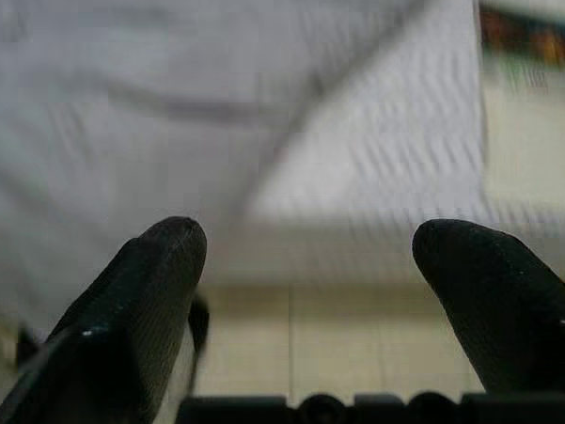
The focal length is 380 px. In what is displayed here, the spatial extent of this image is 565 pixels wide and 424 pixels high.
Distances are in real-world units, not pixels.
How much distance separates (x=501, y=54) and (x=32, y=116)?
0.49 meters

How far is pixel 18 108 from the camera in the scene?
0.868ft

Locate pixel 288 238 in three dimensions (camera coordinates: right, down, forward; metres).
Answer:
(0.005, 0.025, 0.358)

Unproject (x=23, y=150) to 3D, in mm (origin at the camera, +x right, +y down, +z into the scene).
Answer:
(-175, -41, 260)

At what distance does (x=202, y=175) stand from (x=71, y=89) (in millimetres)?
114

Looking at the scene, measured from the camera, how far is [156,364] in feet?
0.23

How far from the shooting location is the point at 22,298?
0.29m

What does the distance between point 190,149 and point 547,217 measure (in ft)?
1.20

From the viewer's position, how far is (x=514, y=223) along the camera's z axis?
1.265 feet

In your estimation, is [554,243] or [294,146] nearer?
[294,146]

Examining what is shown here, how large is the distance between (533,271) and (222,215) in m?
0.26

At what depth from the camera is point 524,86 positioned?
0.44m

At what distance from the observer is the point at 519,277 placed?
0.07 metres

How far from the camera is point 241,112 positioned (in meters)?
0.31

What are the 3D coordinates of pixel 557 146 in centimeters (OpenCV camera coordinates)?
(30.7, -7.3, 41.8)

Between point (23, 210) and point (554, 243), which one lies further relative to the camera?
point (554, 243)

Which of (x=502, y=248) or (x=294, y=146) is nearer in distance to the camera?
(x=502, y=248)

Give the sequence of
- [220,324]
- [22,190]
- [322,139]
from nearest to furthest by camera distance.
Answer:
[22,190]
[322,139]
[220,324]

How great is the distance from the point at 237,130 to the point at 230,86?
3.9cm

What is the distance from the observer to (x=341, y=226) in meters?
0.36

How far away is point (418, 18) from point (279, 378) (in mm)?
636

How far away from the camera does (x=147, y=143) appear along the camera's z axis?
0.939ft

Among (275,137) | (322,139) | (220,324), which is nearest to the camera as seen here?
(275,137)
